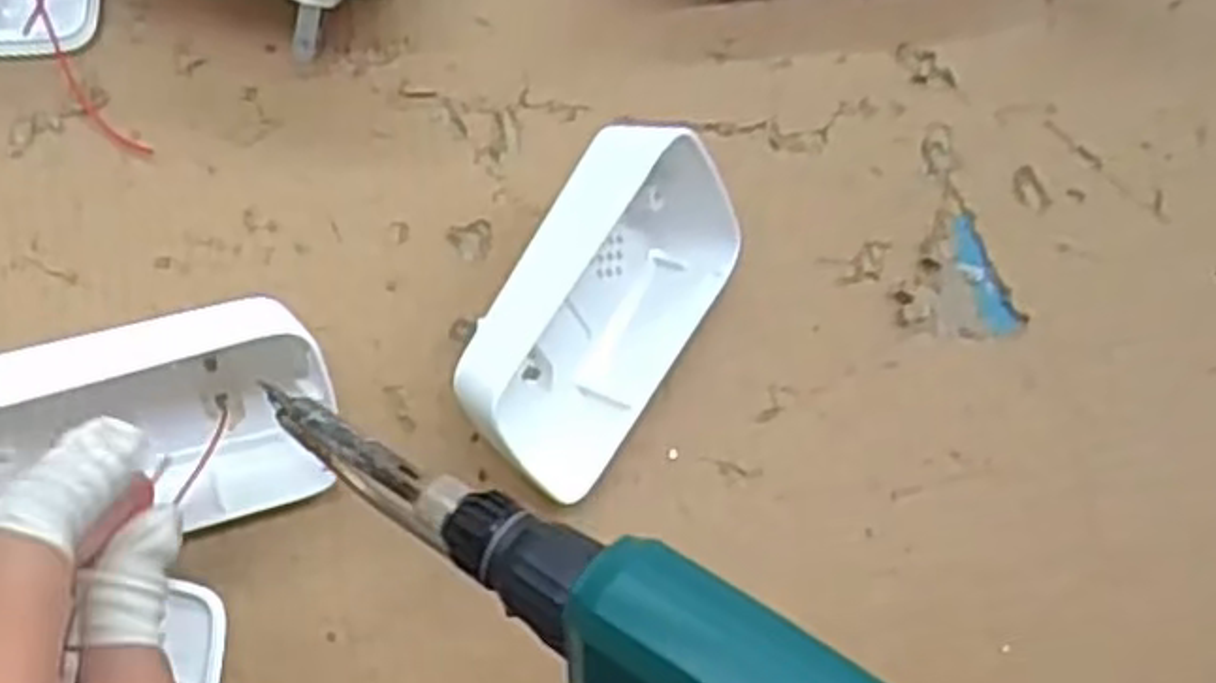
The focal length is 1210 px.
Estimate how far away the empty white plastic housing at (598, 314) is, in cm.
32.9
